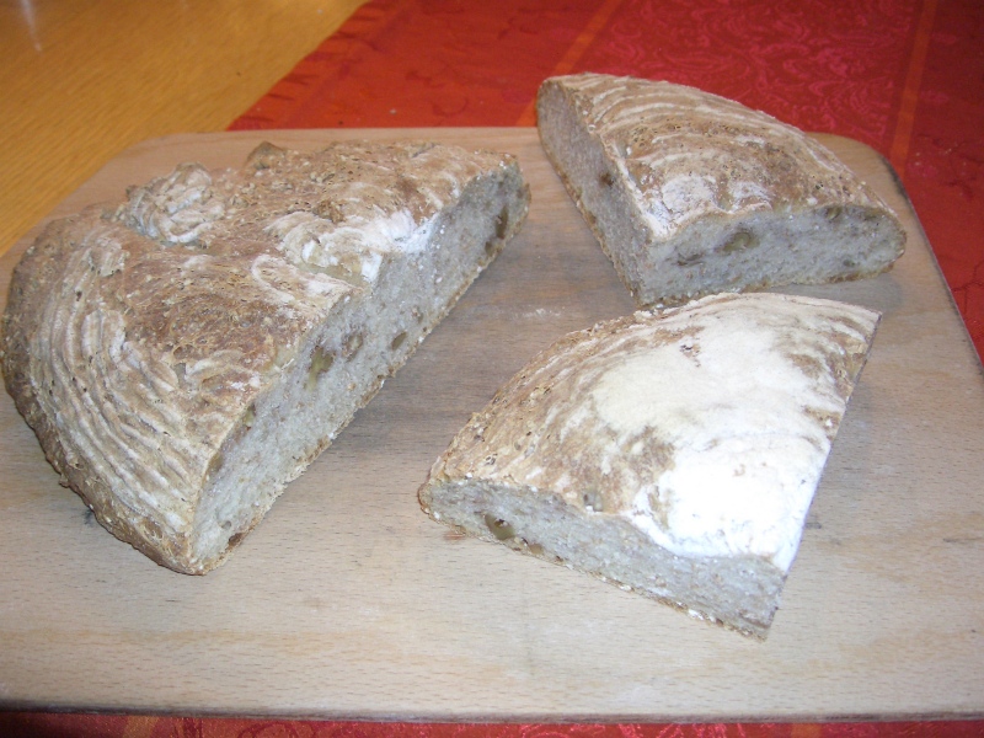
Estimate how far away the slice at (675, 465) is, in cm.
40.6
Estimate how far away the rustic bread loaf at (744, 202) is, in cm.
50.8
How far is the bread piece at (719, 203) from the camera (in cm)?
50.8
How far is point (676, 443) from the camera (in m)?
0.384
